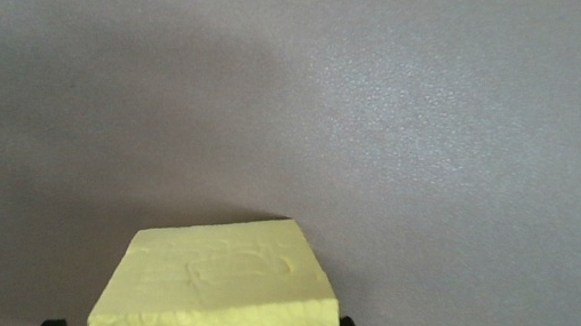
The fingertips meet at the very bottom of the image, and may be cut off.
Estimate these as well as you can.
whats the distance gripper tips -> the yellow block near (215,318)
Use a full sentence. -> The straight-line distance between the gripper tips and the yellow block near (215,318) is 67 mm.
